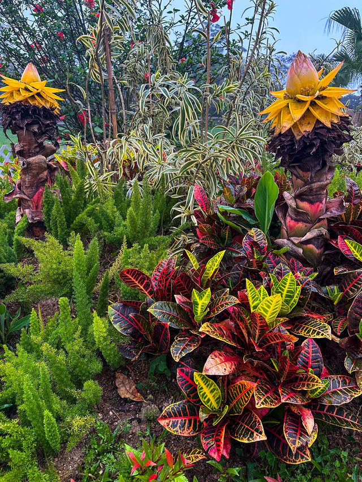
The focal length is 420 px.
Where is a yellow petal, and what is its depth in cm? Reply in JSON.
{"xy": [336, 91], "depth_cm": 108.2}
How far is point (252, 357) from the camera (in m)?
1.033
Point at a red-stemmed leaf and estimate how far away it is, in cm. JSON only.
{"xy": [284, 447], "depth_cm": 93.1}
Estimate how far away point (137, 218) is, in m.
1.570
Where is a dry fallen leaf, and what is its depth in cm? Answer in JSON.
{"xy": [127, 388], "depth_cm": 112.7}
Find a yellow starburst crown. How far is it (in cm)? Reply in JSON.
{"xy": [306, 99], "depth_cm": 109.2}
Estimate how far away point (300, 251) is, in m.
1.238
